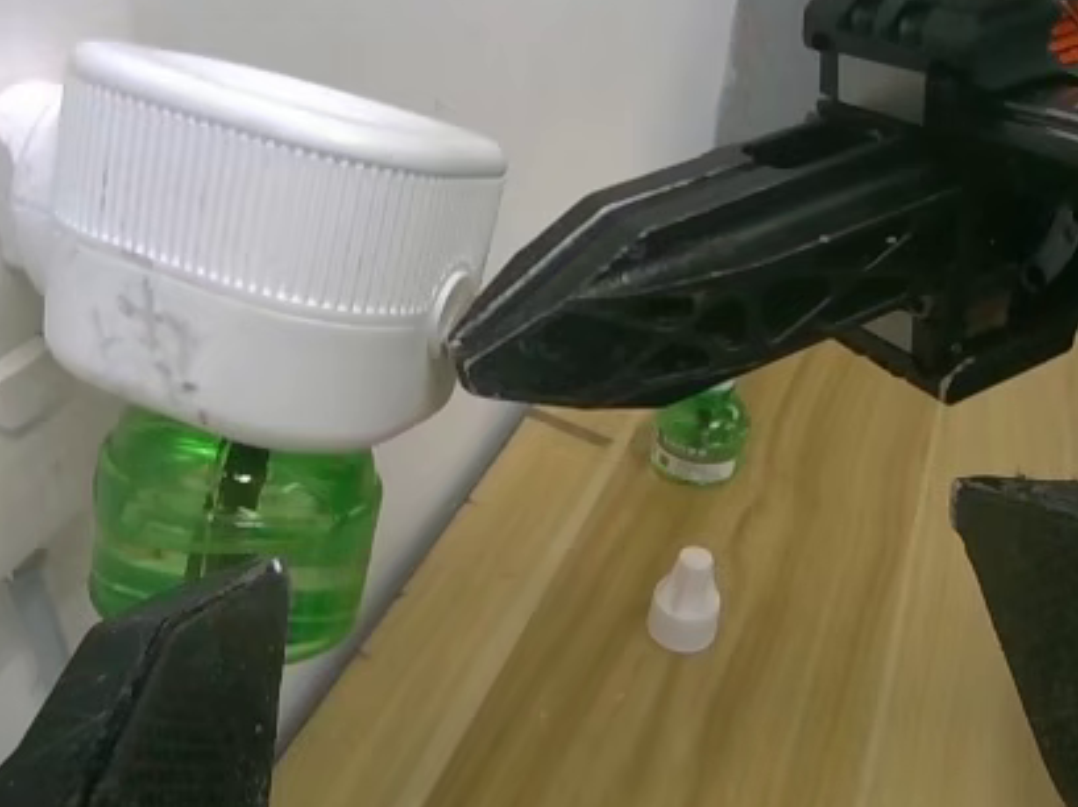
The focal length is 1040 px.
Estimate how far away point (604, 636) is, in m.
0.437
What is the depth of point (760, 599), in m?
0.460
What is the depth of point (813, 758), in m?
0.401
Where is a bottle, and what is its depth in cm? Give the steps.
Pixel: (702, 433)
Edges: (652, 462), (747, 423)
Apparent size = √((747 − 652)² + (462 − 423)²) = 103 px
Physical size ≈ 5.1 cm
Distance from the camera = focal length × physical size ÷ apparent size = 1040 × 5.1 ÷ 103 = 51.5 cm
